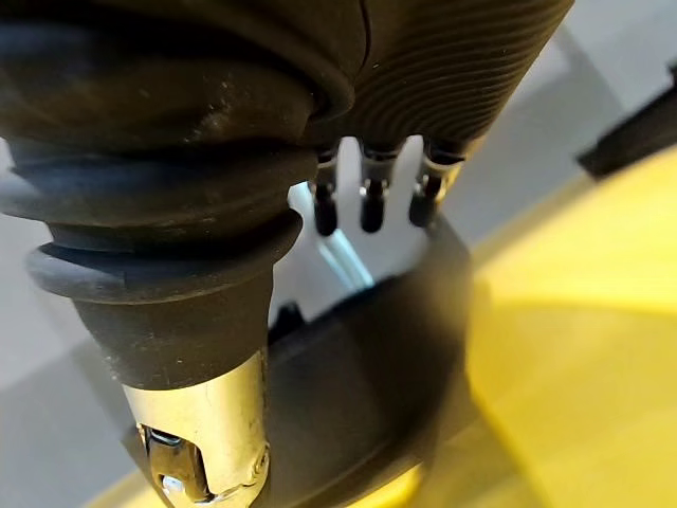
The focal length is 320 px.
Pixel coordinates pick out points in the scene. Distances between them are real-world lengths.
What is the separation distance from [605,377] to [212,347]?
0.15m

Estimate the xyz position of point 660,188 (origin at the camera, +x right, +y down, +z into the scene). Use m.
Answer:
(0.158, -0.038, 0.153)

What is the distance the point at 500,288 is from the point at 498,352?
0.126 feet

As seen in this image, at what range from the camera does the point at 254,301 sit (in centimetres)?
7.0

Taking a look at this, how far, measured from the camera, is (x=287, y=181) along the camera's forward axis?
0.201 feet

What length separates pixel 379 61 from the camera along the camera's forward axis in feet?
0.21

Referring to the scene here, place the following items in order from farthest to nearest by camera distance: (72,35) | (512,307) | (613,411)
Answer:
1. (512,307)
2. (613,411)
3. (72,35)

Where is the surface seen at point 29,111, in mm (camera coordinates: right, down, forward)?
(-37, -19, 38)

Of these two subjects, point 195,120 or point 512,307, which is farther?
point 512,307

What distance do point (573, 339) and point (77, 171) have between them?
17.6 cm

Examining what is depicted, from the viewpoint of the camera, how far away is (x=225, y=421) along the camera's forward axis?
7.6cm

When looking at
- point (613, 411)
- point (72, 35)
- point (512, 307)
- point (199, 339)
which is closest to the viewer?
point (72, 35)

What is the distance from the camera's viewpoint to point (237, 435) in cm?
8.0

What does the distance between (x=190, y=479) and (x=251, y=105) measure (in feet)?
0.28

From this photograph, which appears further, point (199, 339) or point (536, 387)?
point (536, 387)

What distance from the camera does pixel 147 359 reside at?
65mm

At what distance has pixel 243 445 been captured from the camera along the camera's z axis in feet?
0.27

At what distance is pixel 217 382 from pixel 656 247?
7.24 inches

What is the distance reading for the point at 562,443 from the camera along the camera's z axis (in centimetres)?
12.0

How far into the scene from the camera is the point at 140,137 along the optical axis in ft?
0.14

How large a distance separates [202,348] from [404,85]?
0.237 ft

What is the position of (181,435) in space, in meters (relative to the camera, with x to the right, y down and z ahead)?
(-0.036, 0.040, 0.075)

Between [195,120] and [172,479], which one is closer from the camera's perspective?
[195,120]
